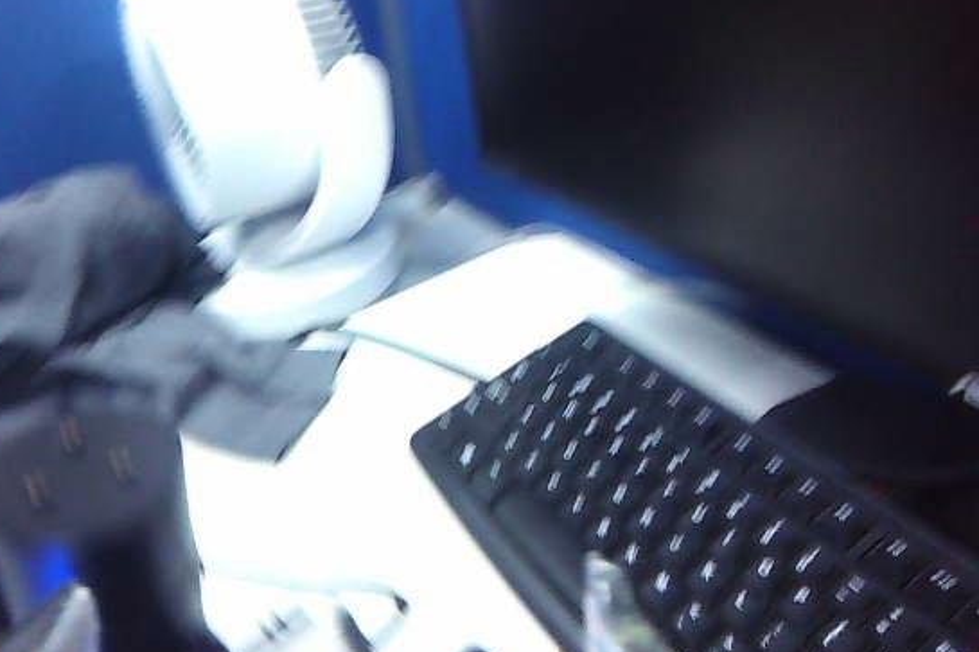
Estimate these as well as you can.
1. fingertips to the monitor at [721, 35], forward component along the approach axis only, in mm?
259 millimetres in the pointing direction.
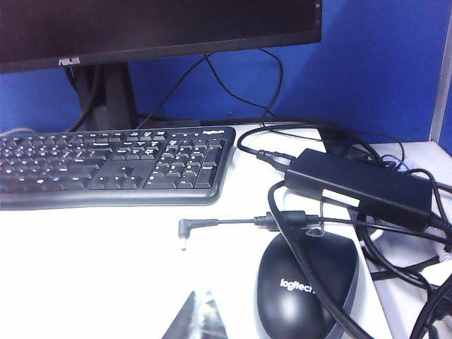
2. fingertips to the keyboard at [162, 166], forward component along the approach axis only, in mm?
259 millimetres in the pointing direction.
